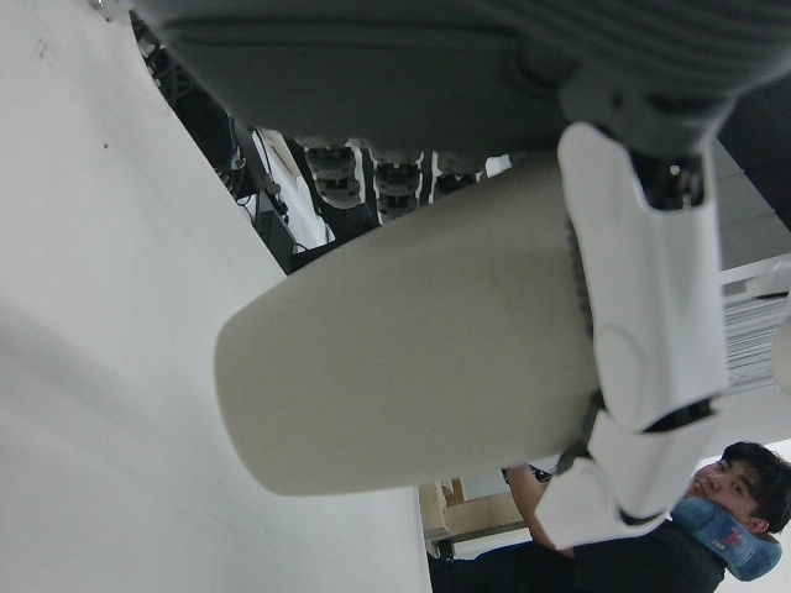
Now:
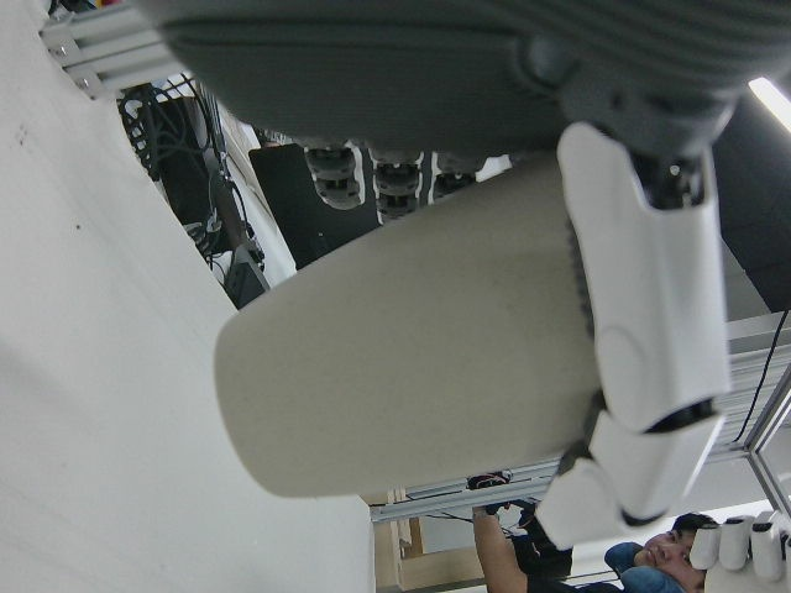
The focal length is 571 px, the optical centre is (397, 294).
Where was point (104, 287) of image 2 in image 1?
[137, 210]
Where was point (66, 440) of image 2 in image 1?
[114, 354]
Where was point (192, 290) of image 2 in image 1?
[222, 225]
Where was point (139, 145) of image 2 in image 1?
[156, 80]
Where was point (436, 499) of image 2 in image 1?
hidden
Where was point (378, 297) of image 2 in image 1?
moved
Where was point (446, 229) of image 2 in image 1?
moved
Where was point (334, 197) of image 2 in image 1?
on the gripper
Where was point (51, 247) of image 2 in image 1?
[81, 164]
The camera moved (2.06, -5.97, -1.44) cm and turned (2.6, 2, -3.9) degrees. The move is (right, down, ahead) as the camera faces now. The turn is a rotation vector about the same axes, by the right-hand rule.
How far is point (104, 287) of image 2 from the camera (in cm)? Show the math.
In image 1: (137, 210)
Lens distortion: small
Without the rotation = (137, 210) rotated by (-2.6, -2, 3.9) degrees = (120, 217)
Shift in y = 217 - 287 = -70 px
Pixels from centre = 217 - 294 = -77 px
Depth = (focal length × move down - pixels from centre × move ahead) / shift = (571 × (-5.97) - (-77) × (-1.44)) / (-70) = (-3408.87 - 110.88) / (-70) = -3519.75 / (-70) = 50.3 cm
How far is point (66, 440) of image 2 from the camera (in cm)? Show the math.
In image 1: (114, 354)
Lens distortion: small
Without the rotation = (114, 354) rotated by (-2.6, -2, 3.9) degrees = (83, 361)
Shift in y = 361 - 440 = -79 px
Pixels from centre = 361 - 294 = 67 px
Depth = (focal length × move down - pixels from centre × move ahead) / shift = (571 × (-5.97) - 67 × (-1.44)) / (-79) = (-3408.87 - (-96.48)) / (-79) = -3312.39 / (-79) = 41.9 cm
